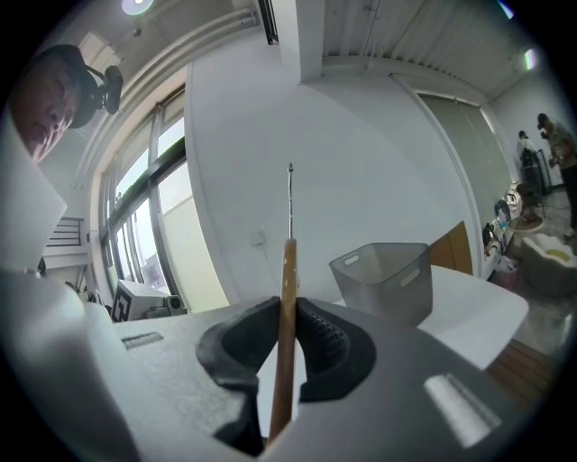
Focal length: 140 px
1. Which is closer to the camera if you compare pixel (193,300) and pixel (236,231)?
Pixel (236,231) is closest.
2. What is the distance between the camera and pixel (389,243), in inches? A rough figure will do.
Roughly 20 inches from the viewpoint.
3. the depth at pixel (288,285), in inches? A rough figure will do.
About 4 inches.
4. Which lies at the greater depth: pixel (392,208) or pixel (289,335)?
Pixel (392,208).
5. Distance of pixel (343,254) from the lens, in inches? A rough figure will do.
32 inches.
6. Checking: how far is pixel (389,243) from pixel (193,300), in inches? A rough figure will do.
Approximately 73 inches.
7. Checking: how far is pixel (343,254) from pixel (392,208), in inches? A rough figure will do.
Roughly 19 inches.
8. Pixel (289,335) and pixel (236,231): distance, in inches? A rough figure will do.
Approximately 34 inches.
